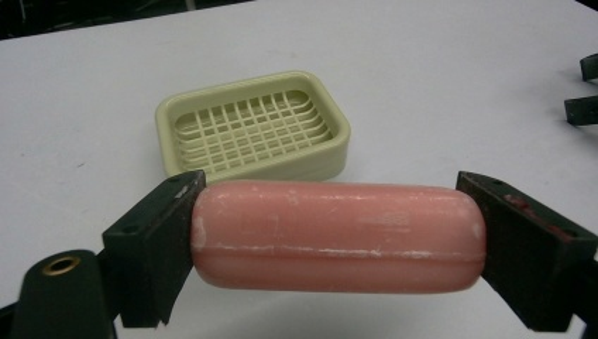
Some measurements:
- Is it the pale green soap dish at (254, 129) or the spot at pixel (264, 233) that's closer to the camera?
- The spot at pixel (264, 233).
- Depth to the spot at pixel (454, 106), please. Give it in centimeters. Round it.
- ~28cm.
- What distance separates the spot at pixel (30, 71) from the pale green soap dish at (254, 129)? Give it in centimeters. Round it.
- ~22cm.
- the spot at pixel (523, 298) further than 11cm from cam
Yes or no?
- No.
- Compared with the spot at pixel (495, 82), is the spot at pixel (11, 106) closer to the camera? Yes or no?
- Yes.
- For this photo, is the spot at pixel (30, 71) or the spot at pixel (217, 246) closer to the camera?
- The spot at pixel (217, 246).
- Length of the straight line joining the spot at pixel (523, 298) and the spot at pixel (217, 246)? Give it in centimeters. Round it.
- ~7cm.
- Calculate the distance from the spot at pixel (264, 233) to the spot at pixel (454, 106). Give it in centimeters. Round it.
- ~26cm.
